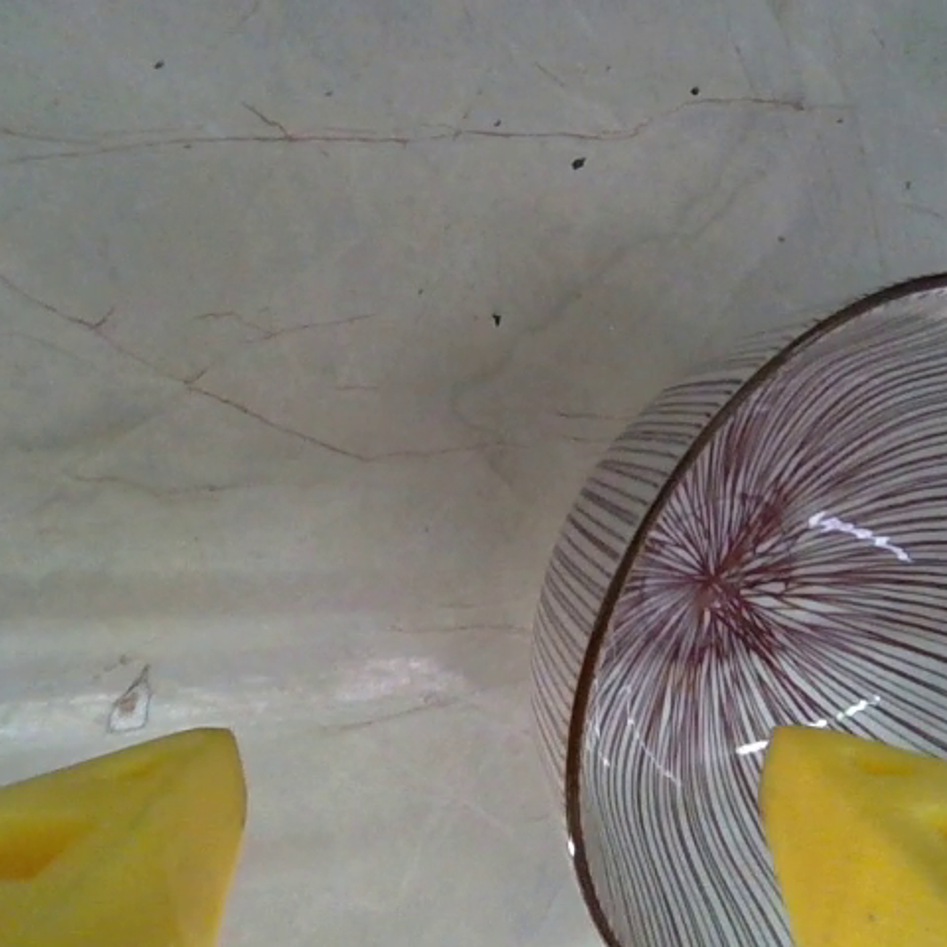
Input: Which direction, left or right, aligns the end effector with the bowl at (863,531)?
Output: Right.
Input: How far must the end effector move forward until its tips are level with the bowl at (863,531)?
Output: 6.4 cm.
